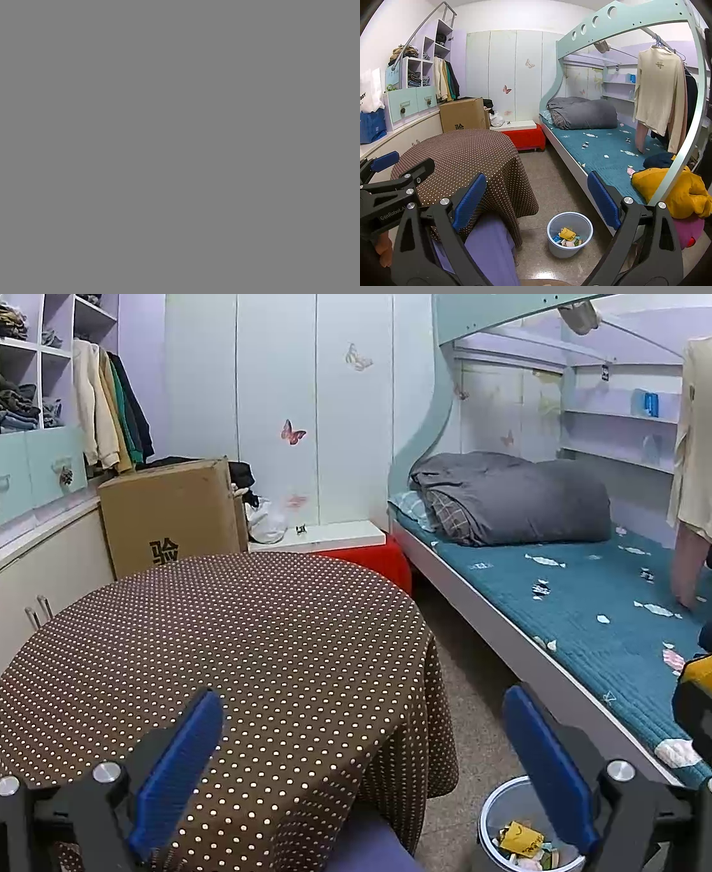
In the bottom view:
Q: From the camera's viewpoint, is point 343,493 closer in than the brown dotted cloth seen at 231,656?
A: no
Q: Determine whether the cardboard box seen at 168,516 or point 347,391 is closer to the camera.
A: the cardboard box seen at 168,516
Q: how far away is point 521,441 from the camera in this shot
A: 210 centimeters
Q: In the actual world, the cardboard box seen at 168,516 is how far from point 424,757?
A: 115 centimeters
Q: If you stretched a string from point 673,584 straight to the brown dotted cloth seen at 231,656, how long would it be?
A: 131 centimeters
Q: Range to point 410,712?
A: 34 centimeters
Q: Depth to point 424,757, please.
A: 39 centimeters
